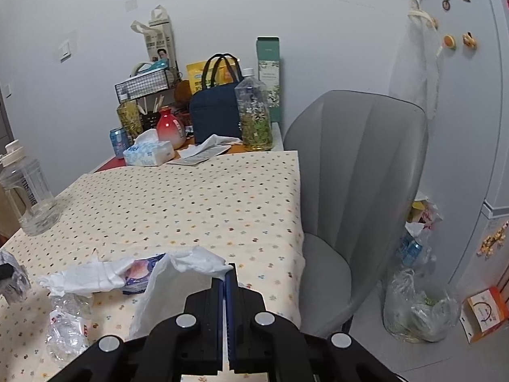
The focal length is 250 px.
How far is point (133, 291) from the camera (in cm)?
29.3
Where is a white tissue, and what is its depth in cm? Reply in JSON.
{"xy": [184, 272], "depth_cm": 12.5}
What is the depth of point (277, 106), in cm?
92.2
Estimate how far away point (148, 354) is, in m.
0.061
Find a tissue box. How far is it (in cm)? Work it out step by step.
Position in the image: (151, 153)
Edge pixels: (148, 141), (149, 166)
Span in pixels = sqrt((149 - 148)^2 + (166 - 141)^2) = 25 px
True span ≈ 7.2 cm
Depth = focal length * true span / span in pixels = 250 * 7.2 / 25 = 72.0 cm
